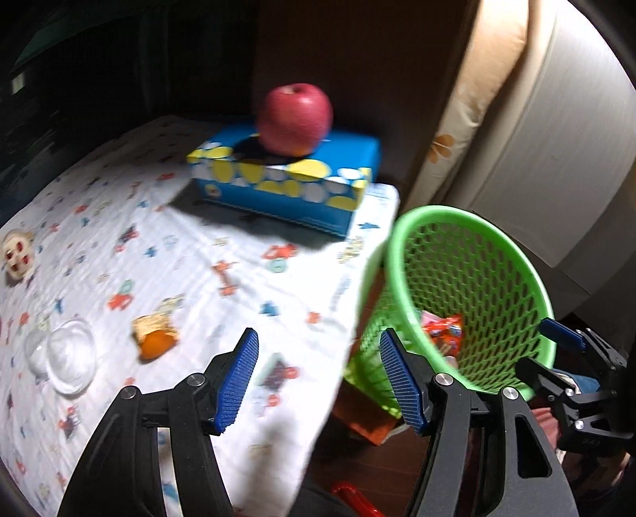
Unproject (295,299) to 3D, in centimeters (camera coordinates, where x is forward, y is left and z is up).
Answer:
(24.4, 2.2, -2.9)

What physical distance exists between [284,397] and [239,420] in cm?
4.5

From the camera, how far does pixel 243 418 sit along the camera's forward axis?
0.17m

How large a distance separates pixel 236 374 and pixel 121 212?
38.3 centimetres

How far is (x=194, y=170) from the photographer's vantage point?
0.872ft

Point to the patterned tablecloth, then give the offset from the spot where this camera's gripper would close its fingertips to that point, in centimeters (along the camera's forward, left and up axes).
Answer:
(159, 239), offset (14.5, 21.1, 7.6)

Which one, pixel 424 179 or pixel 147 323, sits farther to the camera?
pixel 424 179

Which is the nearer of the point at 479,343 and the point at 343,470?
the point at 479,343

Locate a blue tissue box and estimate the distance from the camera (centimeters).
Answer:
[286, 179], 24.4 centimeters

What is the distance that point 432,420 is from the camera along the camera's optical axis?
2.39 inches

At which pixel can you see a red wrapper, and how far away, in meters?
(443, 330), 0.379 meters

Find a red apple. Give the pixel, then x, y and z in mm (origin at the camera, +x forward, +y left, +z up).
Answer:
[294,119], at (207, 23, 147)

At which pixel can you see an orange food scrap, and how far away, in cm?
[155, 338], 18.3 cm

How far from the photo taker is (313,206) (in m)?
0.27

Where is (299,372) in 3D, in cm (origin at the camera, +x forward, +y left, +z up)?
(20.3, 1.6, -9.0)

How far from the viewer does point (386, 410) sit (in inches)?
14.16

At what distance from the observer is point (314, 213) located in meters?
0.28

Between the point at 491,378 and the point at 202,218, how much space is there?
476 millimetres

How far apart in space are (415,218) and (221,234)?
239 millimetres

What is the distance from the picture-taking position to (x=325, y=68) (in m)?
0.26

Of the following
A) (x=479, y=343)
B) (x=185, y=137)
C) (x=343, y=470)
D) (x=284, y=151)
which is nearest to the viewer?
(x=284, y=151)

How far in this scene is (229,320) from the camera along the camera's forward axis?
0.23m

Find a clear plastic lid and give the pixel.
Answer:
(69, 360)
